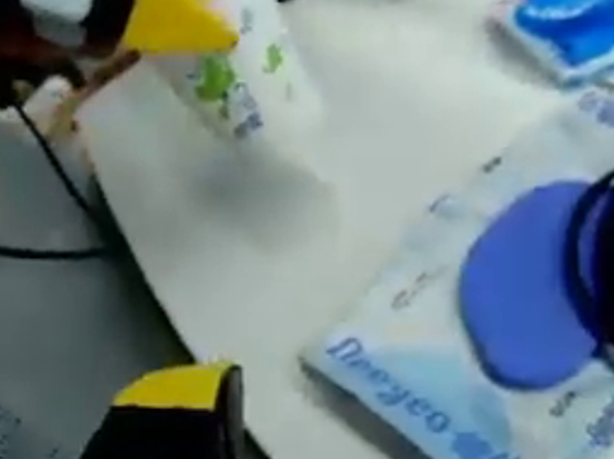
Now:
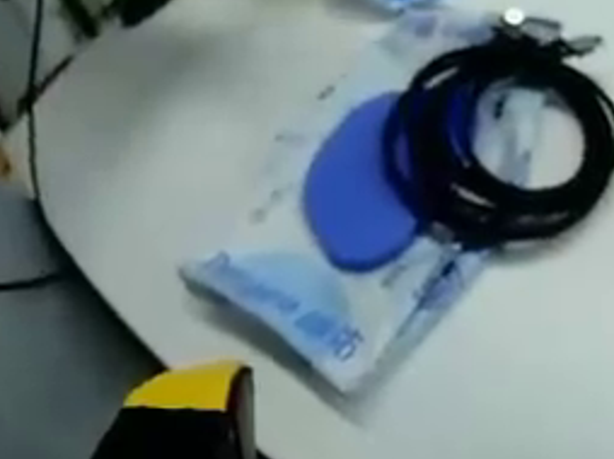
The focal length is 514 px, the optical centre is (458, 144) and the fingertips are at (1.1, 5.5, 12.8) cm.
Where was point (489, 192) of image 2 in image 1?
out of view
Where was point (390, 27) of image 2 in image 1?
[565, 101]
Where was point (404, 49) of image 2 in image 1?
[584, 132]
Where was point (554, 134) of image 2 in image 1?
out of view
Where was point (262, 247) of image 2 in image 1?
[404, 341]
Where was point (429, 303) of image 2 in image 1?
[600, 439]
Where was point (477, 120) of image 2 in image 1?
out of view
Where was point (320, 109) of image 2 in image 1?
[483, 184]
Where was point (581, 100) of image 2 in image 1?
out of view
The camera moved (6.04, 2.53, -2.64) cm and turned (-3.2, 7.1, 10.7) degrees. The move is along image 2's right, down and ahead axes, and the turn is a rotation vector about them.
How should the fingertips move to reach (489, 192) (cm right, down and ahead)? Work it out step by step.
In image 1: out of view, so can't triangulate
Depth ≈ 21.3 cm
Right of the camera = (x - centre x) × depth / focal length = (489 - 458) × 21.3 / 514 = 1.3 cm
Down from the camera = (y - centre y) × depth / focal length = (192 - 144) × 21.3 / 514 = 2.0 cm
From the fingertips = (right, down, depth) - fingertips = (1.3, 2.0, 21.3) - (1.1, 5.5, 12.8) = (0.2, -3.5, 8.5) cm
Between the fingers? no
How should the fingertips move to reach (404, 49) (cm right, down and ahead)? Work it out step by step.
In image 1: (584, 132)
Lens distortion: small
Corrected for the turn = (584, 132) rotated by (3.2, -7.1, -10.7) degrees = (512, 87)
Shift in x = 512 - 404 = 108 px
Pixels from centre = 512 - 458 = 54 px
Depth = (focal length × move right - pixels from centre × move ahead) / shift = (514 × 6.04 - 54 × (-2.64)) / 108 = (3104.56 - (-142.56)) / 108 = 3247.12 / 108 = 30.1 cm
Right of the camera ≈ -3.1 cm
Down from the camera ≈ -5.7 cm
From the fingertips = (right, down, depth) - fingertips = (-3.1, -5.7, 30.1) - (1.1, 5.5, 12.8) = (-4.2, -11.2, 17.3) cm
Between the fingers? no
